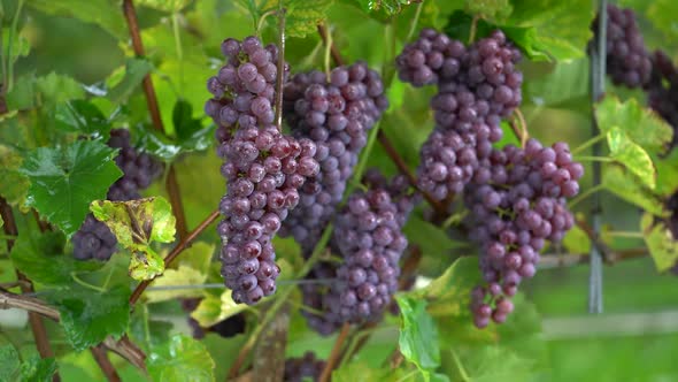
Which one is less deep in the scene, the green leaf at (69,181) or the yellowing leaf at (631,157)? green leaf
How far does the point at (305,213) lie from the point of view of this shot in millimetres? Roughly is fine. Leave out the unit. 1022
The point at (349,220) and the purple grape bunch at (254,168): which is further from the camera? point at (349,220)
Give me the range from the camera to the grape stem at (280,66). I need it in millimetres. Roughly is fine. Leave out the unit. 874
